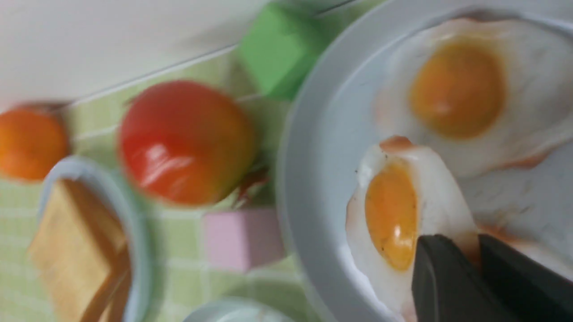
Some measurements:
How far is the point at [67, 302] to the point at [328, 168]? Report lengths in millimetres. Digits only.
298
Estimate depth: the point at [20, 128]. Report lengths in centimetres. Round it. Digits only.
41
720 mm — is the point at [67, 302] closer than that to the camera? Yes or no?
Yes
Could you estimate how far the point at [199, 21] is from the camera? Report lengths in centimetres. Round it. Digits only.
22
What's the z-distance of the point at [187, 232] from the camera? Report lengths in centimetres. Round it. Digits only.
33
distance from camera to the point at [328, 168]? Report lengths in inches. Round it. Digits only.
9
